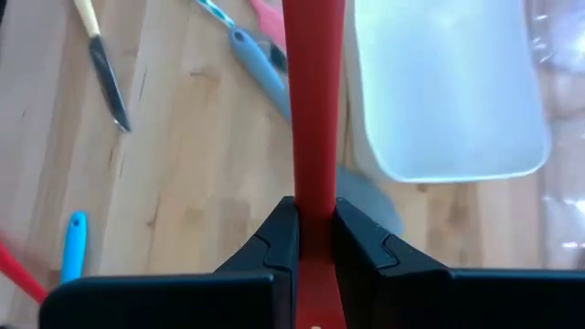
How much farther the surface at <401, 144> is than the surface at <244, 283> from the camera: 270 mm.
Measured from the camera, the surface at <438, 100> is 312 mm away.
The depth of the surface at <177, 93> is 300 mm.
